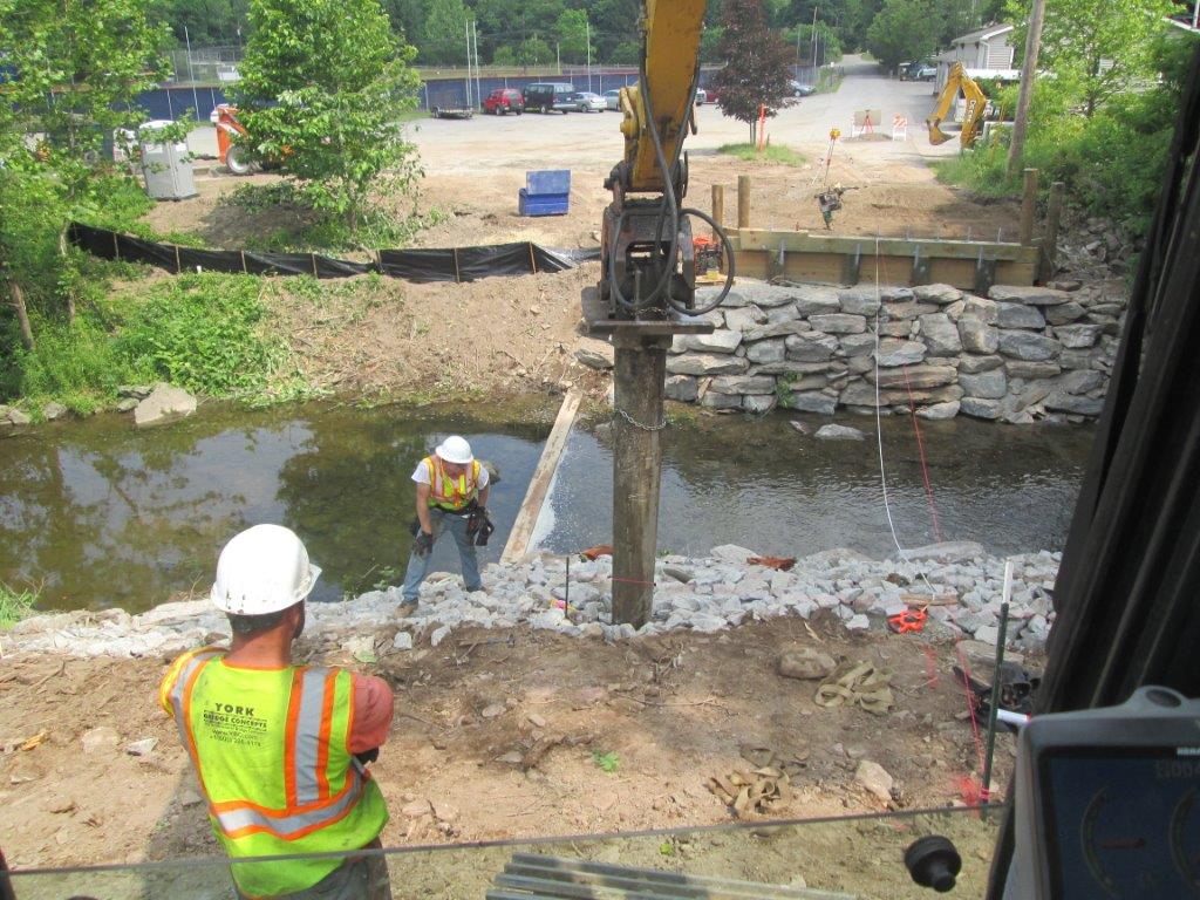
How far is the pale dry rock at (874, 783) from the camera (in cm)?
482.2
